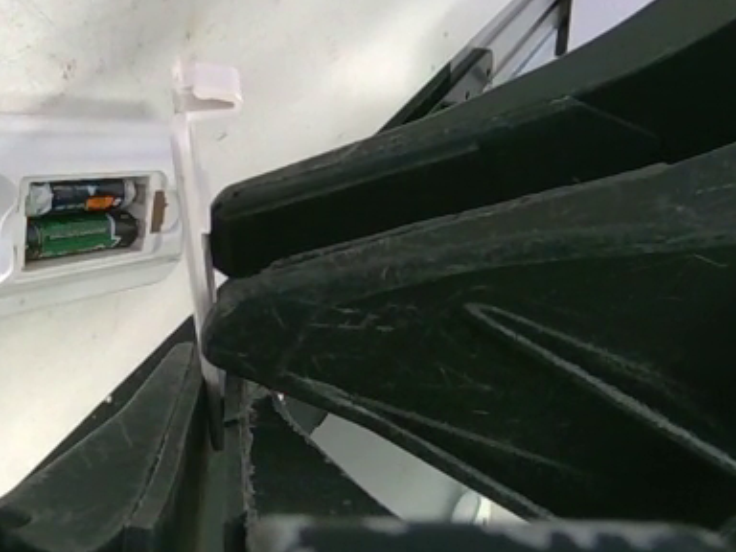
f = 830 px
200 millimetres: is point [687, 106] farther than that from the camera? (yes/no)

no

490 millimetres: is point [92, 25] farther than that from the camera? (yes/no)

no

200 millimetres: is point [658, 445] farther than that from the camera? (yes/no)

no

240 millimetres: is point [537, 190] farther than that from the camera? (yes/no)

no

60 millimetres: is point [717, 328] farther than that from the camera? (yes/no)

yes

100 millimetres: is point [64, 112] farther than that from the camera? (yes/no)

yes

